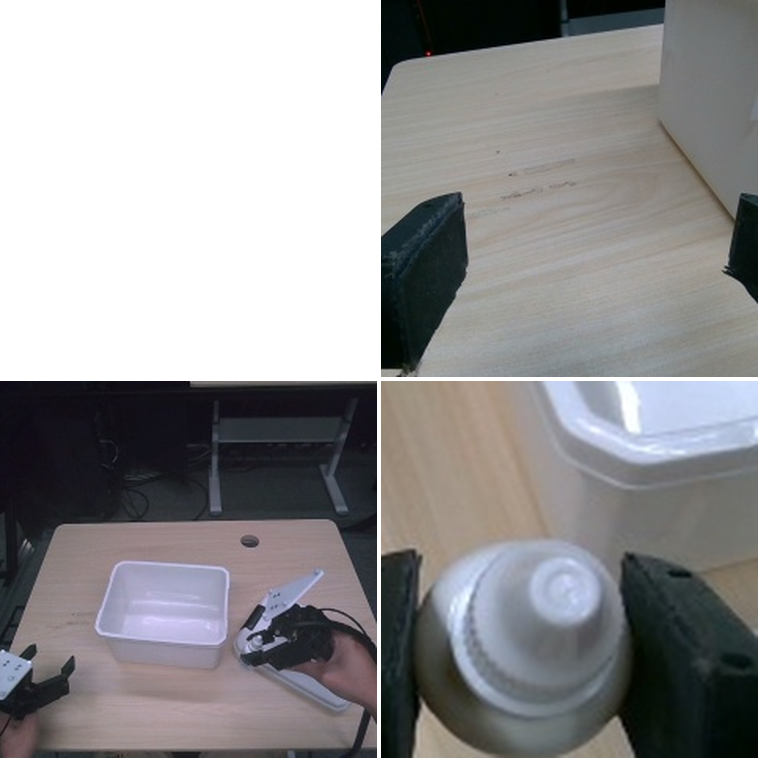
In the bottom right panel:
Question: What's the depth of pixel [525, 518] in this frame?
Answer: Approximately 0.291 metres.

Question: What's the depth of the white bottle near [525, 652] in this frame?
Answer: Approximately 0.083 metres.

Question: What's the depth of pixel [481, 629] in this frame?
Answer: Approximately 0.084 metres.

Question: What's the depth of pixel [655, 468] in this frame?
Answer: Approximately 0.159 metres.

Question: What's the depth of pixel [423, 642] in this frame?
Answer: Approximately 0.090 metres.

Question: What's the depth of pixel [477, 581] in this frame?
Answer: Approximately 0.087 metres.

